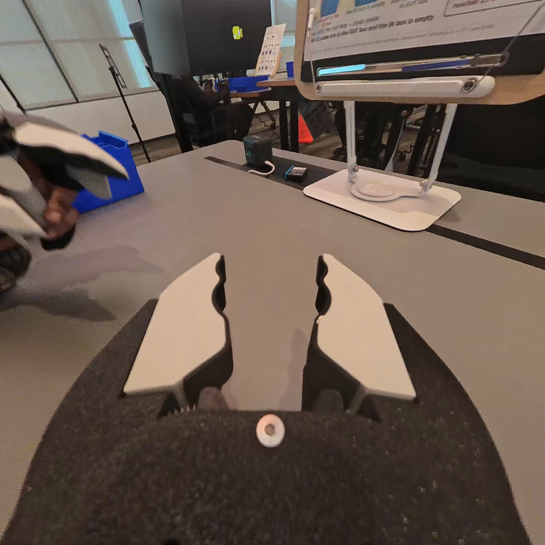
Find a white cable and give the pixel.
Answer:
(270,164)

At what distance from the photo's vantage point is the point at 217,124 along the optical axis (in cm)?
224.3

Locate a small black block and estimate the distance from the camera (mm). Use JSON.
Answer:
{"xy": [296, 173], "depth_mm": 489}

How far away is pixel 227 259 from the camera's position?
309 millimetres

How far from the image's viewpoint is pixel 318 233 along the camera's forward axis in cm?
33.6

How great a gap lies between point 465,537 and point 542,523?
0.163m

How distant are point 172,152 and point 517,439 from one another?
14.953 feet

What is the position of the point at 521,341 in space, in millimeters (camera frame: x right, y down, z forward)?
(208, 58, 191)

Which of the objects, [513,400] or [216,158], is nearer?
[513,400]

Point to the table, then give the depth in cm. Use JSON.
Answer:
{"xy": [265, 221], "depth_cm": 37.4}

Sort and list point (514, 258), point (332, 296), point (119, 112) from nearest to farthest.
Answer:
1. point (332, 296)
2. point (514, 258)
3. point (119, 112)

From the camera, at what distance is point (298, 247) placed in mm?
316

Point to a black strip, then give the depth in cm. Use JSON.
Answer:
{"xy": [486, 244], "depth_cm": 28.4}

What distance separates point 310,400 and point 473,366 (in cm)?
13.2

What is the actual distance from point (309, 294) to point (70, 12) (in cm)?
560.1

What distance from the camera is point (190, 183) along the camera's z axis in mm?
532

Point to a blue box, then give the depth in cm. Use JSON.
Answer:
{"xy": [129, 188], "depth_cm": 49.2}

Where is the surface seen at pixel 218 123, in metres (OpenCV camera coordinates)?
(-0.534, -1.468, 2.259)

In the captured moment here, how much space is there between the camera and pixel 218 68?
11.813ft

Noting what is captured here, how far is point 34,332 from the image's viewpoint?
243 millimetres

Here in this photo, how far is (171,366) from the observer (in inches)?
2.59

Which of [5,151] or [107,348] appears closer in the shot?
[107,348]
